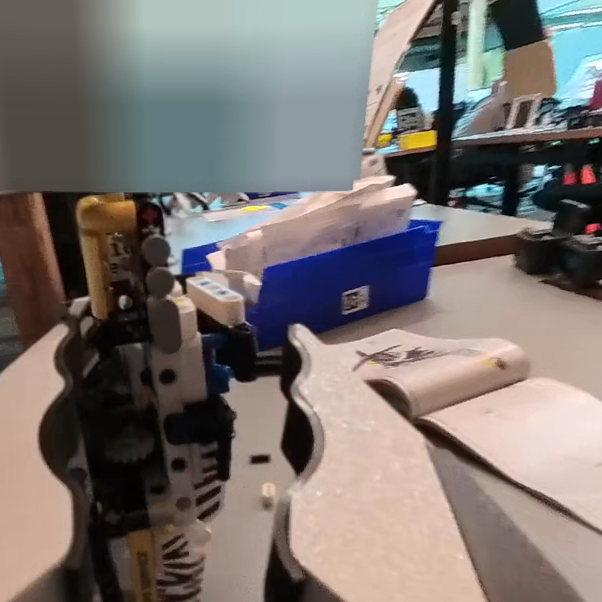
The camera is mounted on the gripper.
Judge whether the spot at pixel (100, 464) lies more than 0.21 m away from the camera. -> No.
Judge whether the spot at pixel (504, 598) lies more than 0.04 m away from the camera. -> Yes.
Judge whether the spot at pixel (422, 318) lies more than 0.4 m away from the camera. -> Yes.
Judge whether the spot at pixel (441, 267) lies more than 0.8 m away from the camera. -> Yes.
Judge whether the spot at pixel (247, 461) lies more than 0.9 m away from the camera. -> No.
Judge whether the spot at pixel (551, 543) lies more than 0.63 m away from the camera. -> No.
